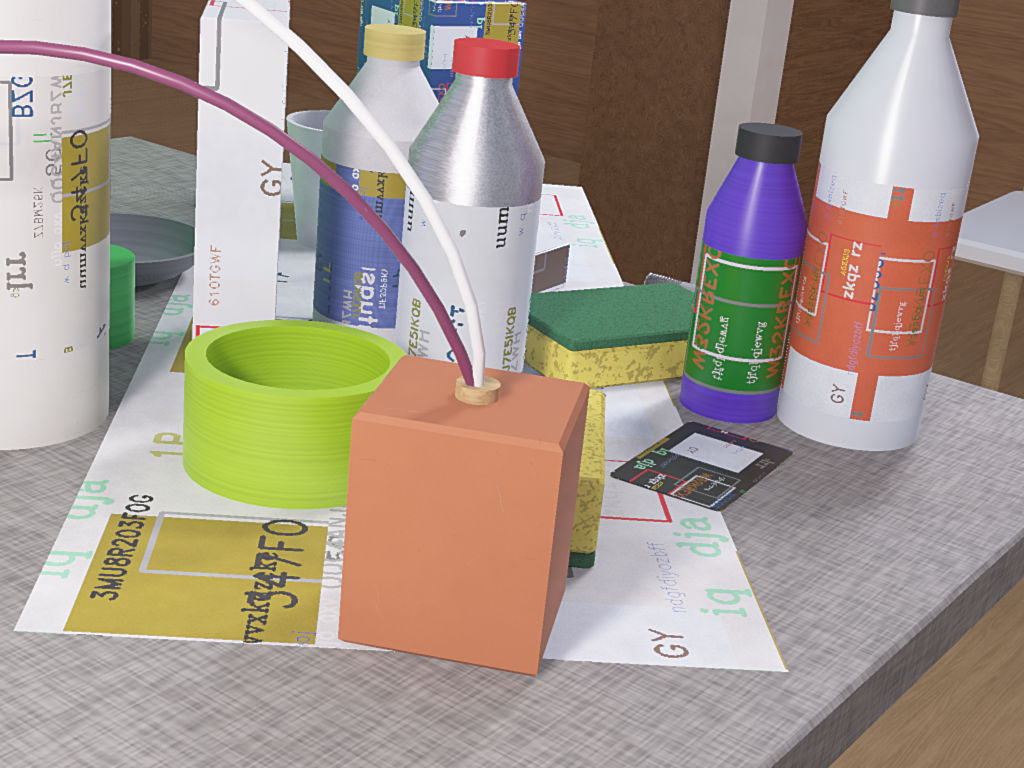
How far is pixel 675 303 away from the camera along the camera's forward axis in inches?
32.88

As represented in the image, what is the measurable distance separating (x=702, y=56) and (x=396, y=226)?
2277 mm

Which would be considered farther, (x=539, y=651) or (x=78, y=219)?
(x=78, y=219)

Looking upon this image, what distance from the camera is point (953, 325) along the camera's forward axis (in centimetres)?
330.9

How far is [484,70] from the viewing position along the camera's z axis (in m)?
0.691

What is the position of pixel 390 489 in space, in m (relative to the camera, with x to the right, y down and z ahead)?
(-0.039, 0.034, 0.502)

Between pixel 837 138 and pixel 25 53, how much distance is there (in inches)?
15.14

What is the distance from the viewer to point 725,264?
73.2 centimetres

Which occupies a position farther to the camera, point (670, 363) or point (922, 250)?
point (670, 363)

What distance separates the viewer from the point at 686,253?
3.063 m

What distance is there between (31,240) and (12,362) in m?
0.052

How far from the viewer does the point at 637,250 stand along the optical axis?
10.267ft

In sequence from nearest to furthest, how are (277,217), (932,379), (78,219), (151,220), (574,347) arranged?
(78,219) < (277,217) < (574,347) < (932,379) < (151,220)

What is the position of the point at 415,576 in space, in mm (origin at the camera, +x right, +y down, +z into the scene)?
(-32, 63, 511)

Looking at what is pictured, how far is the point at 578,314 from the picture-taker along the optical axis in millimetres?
801

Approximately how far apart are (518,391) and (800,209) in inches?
10.11

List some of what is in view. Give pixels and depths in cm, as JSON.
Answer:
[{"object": "bottle", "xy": [747, 281], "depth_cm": 73.0}]

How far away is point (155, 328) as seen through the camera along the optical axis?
80.1 cm
